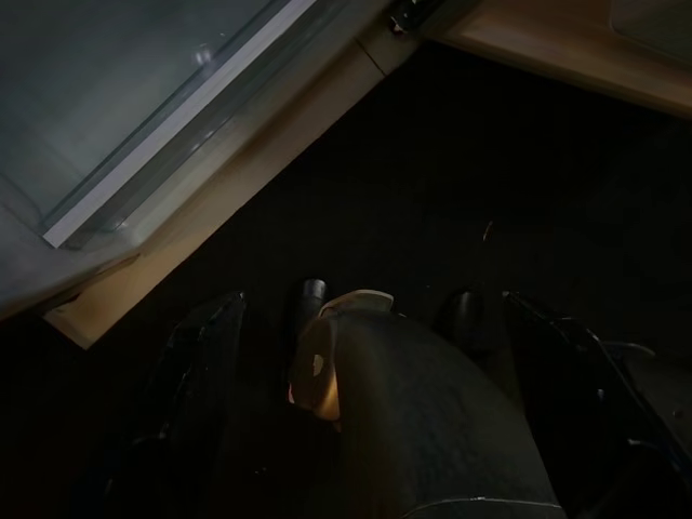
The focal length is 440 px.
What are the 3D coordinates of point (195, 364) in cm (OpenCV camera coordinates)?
(-2.7, 1.9, 7.6)

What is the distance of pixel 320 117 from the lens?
0.632 metres

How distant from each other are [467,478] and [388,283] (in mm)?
546

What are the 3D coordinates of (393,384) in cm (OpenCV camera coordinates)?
(1.6, 4.8, 16.6)

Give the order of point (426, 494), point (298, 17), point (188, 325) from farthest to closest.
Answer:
point (298, 17) > point (426, 494) > point (188, 325)

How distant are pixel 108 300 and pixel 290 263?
260mm

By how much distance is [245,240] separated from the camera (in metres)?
0.633

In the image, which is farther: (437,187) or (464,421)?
(437,187)

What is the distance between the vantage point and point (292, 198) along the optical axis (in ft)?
2.104

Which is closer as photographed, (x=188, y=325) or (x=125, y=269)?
(x=188, y=325)

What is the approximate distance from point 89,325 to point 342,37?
0.515 meters

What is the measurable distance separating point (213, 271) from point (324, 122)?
26.8 centimetres

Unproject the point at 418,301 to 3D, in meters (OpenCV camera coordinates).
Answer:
(0.107, 0.067, 0.685)

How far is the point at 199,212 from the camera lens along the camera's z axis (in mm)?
619

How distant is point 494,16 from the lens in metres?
0.524

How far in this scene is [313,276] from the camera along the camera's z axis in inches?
25.62

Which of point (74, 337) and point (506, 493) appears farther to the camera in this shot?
point (74, 337)

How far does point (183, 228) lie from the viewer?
2.030 ft

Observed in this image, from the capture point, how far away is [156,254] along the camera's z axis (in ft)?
2.032

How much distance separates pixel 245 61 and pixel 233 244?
1.203 feet

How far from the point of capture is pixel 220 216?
62.5cm

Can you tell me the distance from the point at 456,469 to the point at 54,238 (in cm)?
33.0

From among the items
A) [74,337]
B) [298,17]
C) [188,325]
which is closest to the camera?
[188,325]
